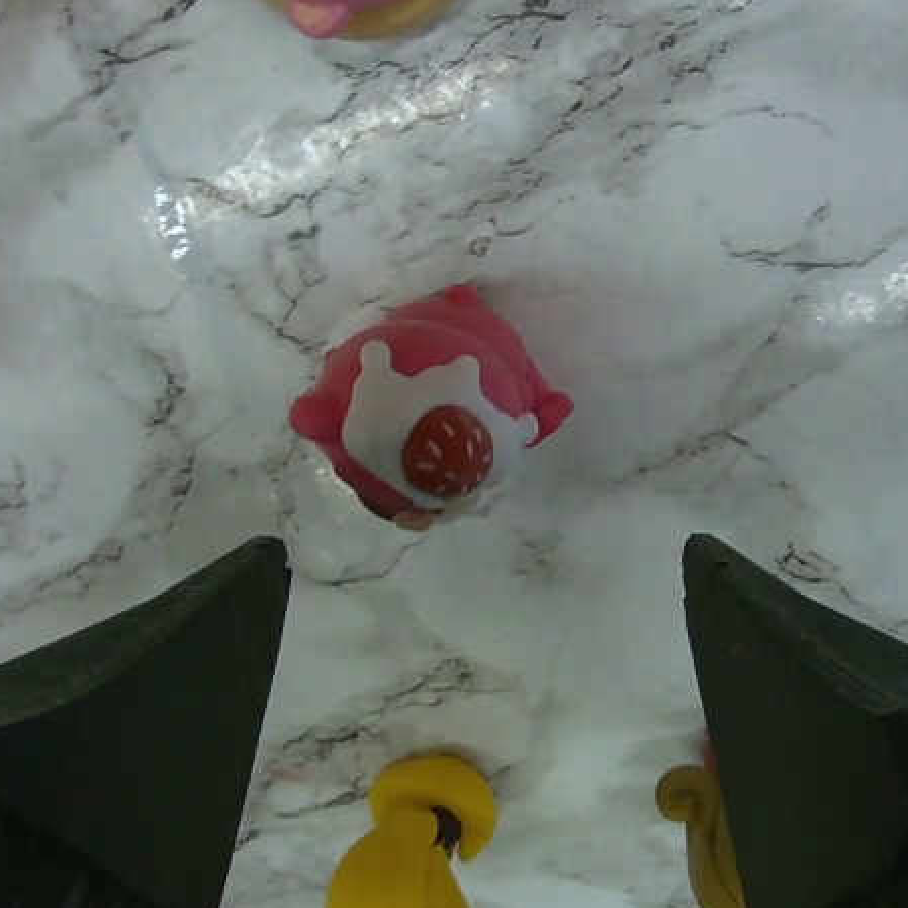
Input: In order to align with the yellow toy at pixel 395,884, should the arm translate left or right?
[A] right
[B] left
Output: B
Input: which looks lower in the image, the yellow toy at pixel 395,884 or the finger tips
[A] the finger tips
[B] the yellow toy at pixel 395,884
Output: B
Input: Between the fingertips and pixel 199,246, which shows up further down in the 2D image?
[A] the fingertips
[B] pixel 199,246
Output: A
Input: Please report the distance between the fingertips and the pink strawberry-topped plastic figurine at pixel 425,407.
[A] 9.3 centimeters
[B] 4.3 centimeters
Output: B
